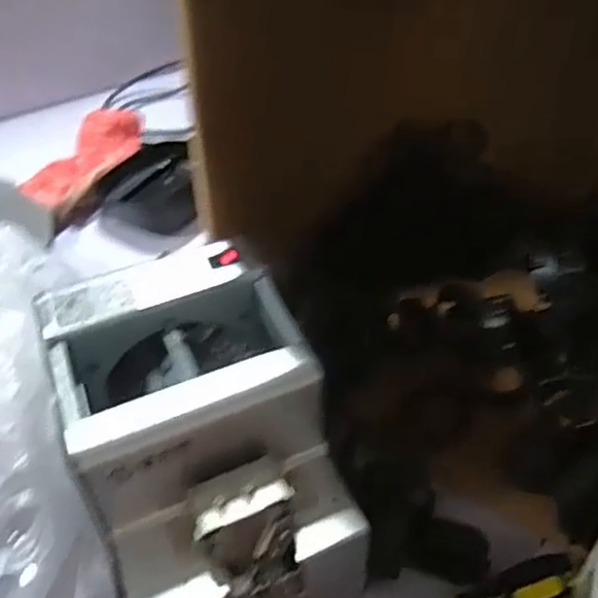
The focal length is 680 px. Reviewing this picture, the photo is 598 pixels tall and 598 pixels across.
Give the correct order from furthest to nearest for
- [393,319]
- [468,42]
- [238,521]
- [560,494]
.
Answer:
[468,42] → [393,319] → [560,494] → [238,521]

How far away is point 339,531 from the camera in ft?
1.176

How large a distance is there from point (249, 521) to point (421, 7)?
0.510m

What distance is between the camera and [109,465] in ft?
1.082

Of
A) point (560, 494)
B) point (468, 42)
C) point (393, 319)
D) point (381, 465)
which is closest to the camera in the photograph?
point (560, 494)

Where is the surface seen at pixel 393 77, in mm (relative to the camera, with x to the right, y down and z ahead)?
(94, -219, 660)

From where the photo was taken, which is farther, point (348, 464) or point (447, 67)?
point (447, 67)

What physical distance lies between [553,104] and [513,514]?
1.140ft

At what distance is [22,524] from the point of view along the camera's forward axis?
434 mm

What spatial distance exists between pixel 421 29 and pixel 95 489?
1.694 feet

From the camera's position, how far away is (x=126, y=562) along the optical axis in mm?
355

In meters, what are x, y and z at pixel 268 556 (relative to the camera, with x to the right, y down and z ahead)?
(-0.015, 0.127, 0.349)

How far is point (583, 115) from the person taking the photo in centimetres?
55.5

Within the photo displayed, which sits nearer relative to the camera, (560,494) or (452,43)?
(560,494)

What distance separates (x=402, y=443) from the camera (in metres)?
0.470

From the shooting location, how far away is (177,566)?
0.361 metres

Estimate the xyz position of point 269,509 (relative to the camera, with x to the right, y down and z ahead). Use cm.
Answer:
(-1.4, 10.4, 34.7)

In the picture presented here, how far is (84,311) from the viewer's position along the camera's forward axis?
386 mm

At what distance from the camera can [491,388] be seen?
47.4 centimetres

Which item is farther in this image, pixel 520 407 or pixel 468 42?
pixel 468 42

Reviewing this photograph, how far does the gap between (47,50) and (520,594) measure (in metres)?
0.787

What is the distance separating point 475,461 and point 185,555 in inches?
7.77

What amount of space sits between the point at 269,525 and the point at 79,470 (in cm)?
9.4
